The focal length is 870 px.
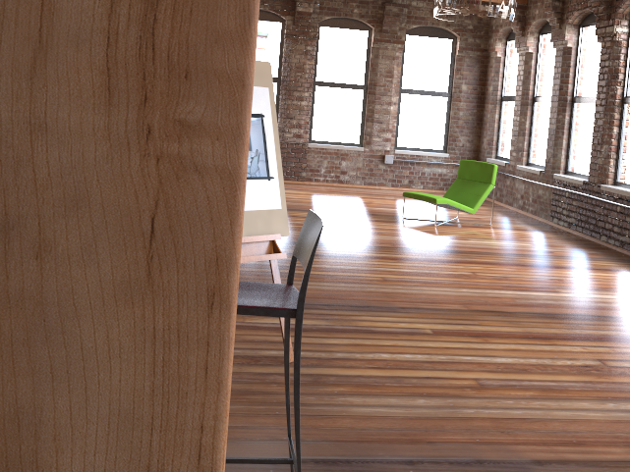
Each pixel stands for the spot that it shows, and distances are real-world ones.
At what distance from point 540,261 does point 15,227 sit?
7983mm

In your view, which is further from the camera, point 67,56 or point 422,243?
point 422,243

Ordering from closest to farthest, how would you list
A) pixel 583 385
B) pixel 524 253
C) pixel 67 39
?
1. pixel 67 39
2. pixel 583 385
3. pixel 524 253

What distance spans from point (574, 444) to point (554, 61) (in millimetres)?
8816

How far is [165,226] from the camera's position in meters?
0.89

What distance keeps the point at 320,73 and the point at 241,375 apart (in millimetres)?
10760

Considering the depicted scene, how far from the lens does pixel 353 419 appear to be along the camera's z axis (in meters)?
3.88

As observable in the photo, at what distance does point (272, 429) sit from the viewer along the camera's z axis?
371 cm

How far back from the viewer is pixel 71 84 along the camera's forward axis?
86cm

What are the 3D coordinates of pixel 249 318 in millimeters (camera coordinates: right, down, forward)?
(-403, 506, 5497)

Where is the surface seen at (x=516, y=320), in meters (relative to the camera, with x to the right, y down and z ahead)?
(1.37, 0.58, 5.93)

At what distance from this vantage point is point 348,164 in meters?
14.7

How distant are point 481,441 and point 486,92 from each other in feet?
38.0

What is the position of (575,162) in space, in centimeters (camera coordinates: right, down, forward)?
(342, -96, 1122)

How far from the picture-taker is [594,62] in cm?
1081

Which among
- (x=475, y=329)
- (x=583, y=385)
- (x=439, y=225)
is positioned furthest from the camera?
(x=439, y=225)

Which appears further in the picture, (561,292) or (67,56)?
(561,292)

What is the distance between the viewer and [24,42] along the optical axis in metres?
0.85

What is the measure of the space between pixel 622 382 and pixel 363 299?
2.06 m

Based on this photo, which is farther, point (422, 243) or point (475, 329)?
point (422, 243)

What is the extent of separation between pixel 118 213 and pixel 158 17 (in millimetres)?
200

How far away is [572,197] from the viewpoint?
35.7 feet

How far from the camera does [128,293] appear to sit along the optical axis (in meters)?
0.90
